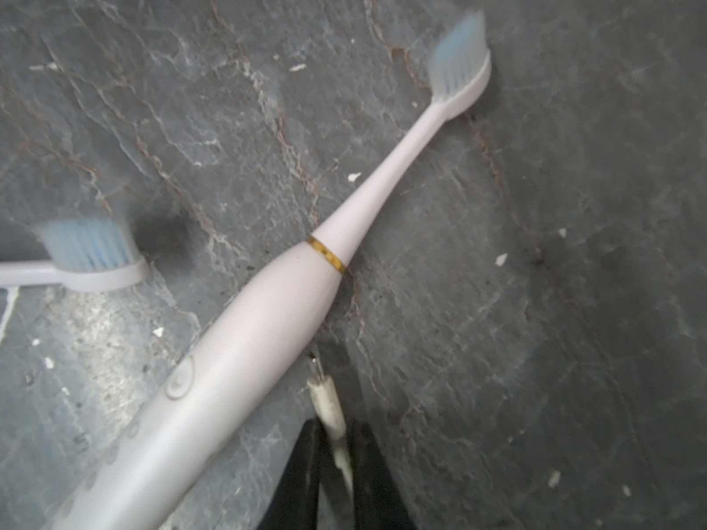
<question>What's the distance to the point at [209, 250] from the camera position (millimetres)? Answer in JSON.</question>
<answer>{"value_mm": 93}</answer>
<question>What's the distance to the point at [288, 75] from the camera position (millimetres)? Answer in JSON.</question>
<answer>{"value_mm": 98}</answer>
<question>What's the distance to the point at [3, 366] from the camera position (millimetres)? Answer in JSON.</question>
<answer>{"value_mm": 85}</answer>
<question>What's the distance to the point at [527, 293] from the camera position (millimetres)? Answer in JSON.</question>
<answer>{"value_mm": 105}</answer>
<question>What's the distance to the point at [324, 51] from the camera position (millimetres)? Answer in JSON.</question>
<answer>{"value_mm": 99}</answer>
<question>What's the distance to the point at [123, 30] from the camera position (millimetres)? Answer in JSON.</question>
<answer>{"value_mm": 92}</answer>
